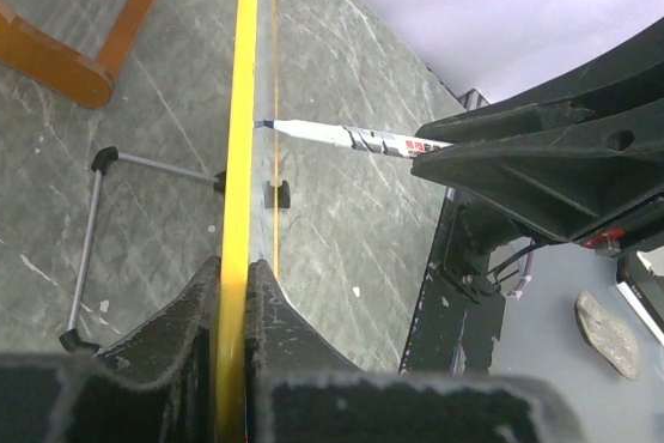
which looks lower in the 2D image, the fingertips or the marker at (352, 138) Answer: the fingertips
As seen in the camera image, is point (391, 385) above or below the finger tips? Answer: below
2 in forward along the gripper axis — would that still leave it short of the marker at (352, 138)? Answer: yes
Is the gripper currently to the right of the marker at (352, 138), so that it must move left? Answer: no
